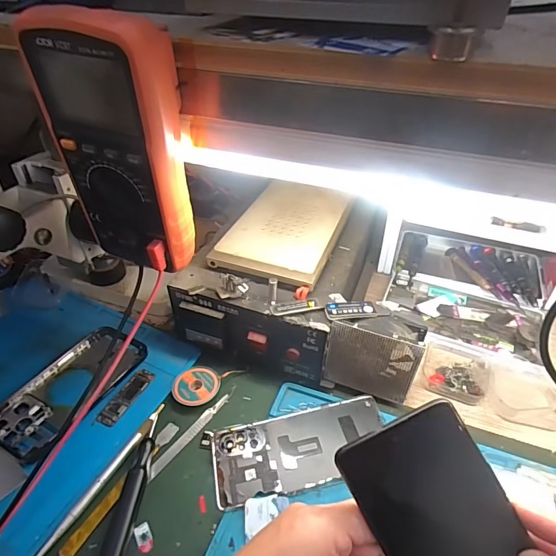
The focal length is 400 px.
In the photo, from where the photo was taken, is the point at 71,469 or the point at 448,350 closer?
the point at 71,469

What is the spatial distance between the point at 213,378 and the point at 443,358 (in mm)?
246

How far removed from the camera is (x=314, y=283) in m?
0.370

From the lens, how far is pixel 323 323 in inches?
13.81

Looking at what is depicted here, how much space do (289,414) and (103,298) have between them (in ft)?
0.882

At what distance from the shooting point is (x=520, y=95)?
8.02 inches

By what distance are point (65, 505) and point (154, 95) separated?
1.018 ft

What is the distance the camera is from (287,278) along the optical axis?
37.1 cm

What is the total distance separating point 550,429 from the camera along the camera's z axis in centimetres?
37.2

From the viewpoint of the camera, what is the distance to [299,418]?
368mm

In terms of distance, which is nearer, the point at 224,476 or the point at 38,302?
the point at 224,476

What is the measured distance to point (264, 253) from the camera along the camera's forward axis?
39.8 cm

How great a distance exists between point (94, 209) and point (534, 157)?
29.3 centimetres

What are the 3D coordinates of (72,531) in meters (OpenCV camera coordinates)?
(-0.154, 0.189, 0.299)

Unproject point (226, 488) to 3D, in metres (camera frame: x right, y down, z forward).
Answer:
(-0.041, 0.168, 0.321)

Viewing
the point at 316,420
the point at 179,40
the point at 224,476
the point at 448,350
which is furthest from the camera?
the point at 448,350

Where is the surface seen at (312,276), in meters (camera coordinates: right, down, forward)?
(0.031, -0.001, 0.372)

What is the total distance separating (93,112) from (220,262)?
0.181m

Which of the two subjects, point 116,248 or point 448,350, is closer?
point 116,248

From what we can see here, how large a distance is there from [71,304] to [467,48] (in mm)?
460

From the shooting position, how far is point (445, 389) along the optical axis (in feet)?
1.299

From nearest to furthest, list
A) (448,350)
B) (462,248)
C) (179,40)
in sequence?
1. (179,40)
2. (448,350)
3. (462,248)

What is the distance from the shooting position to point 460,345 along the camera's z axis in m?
0.432
